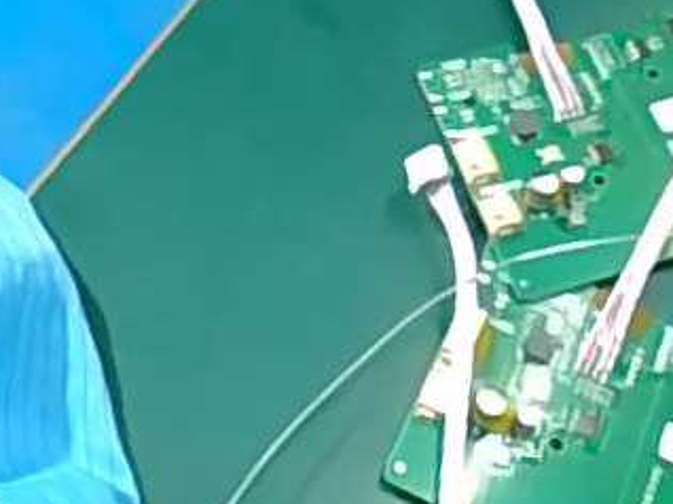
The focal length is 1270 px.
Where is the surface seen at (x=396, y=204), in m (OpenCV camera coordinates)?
(0.017, -0.014, 0.359)

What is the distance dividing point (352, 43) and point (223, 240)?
0.080 meters

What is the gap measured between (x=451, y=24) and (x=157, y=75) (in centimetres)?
9.2

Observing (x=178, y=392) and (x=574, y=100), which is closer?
(x=178, y=392)

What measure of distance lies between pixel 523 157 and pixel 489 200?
0.021 metres

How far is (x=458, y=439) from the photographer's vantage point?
1.086 feet

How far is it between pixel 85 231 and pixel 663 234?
16.0 centimetres

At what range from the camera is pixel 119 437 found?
324 millimetres

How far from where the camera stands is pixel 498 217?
356 mm

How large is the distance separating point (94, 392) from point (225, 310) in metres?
0.042

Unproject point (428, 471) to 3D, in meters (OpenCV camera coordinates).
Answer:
(0.023, 0.056, 0.328)

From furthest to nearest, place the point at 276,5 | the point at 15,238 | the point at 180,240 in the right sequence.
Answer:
the point at 276,5 > the point at 180,240 > the point at 15,238

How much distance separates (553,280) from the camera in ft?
1.163

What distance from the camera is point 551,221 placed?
1.183 ft

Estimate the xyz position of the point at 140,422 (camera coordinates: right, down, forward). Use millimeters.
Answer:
(-50, 44, 326)

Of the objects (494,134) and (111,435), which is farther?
(494,134)

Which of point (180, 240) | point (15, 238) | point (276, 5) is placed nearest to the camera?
point (15, 238)

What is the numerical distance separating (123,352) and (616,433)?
0.431ft

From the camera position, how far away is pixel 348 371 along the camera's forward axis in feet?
1.094

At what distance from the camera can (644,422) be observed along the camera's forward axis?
340mm

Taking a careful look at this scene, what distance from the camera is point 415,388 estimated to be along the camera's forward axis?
0.335m

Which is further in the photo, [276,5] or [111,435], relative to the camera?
[276,5]

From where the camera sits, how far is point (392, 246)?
0.353 m
